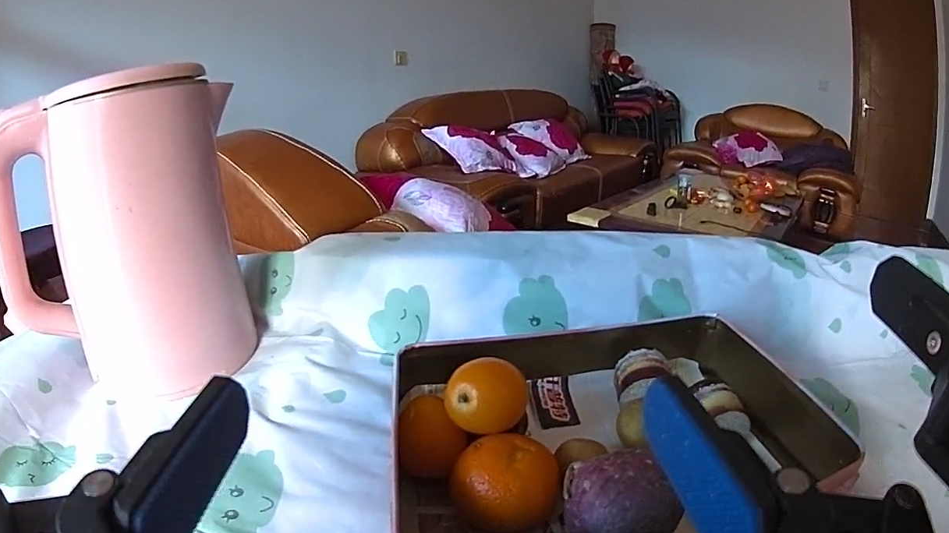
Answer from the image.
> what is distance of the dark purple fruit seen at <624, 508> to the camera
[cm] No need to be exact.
15 centimetres
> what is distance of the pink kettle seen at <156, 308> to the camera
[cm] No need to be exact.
26 centimetres
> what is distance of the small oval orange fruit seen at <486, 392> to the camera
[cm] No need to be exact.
20 centimetres
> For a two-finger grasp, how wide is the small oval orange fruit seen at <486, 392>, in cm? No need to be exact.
4 centimetres
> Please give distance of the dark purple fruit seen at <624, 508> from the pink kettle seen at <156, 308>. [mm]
282 millimetres
